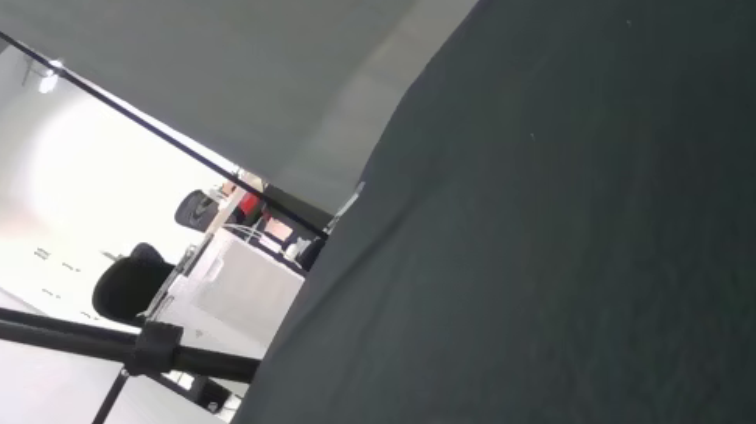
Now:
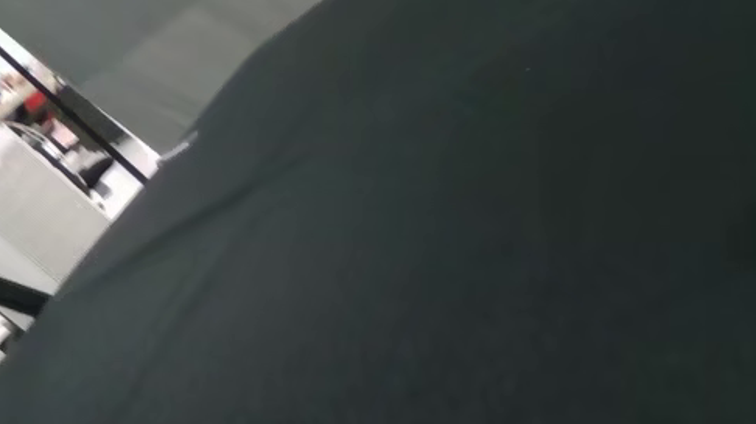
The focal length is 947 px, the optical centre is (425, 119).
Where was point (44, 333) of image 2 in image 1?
[259, 390]
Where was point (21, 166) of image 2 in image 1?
[243, 263]
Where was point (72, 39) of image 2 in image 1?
[260, 135]
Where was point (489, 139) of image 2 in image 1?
[601, 94]
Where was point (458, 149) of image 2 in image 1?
[574, 113]
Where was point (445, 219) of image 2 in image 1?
[568, 179]
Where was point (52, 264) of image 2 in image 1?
hidden
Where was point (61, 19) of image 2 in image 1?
[247, 118]
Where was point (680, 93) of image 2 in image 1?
out of view
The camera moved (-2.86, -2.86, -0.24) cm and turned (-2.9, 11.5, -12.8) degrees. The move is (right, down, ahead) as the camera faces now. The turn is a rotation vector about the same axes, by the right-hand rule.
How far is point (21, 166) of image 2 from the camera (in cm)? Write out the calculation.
In image 1: (243, 263)
Lens distortion: small
Corrected for the turn = (243, 263) rotated by (2.9, -11.5, 12.8) degrees = (14, 154)
Shift in y = 154 − 166 = -12 px
Pixels from centre = 154 − 119 = 35 px
Depth = (focal length × move down − pixels from centre × move ahead) / shift = (947 × (-2.86) − 35 × (-0.24)) / (-12) = (-2708.42 − (-8.4)) / (-12) = -2700.02 / (-12) = 225.0 cm
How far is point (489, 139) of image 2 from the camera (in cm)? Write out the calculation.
In image 1: (601, 94)
Lens distortion: small
Corrected for the turn = (601, 94) rotated by (2.9, -11.5, 12.8) degrees = (417, 65)
Shift in y = 65 − 139 = -74 px
Pixels from centre = 65 − 119 = -54 px
Depth = (focal length × move down − pixels from centre × move ahead) / shift = (947 × (-2.86) − (-54) × (-0.24)) / (-74) = (-2708.42 − 12.96) / (-74) = -2721.38 / (-74) = 36.8 cm
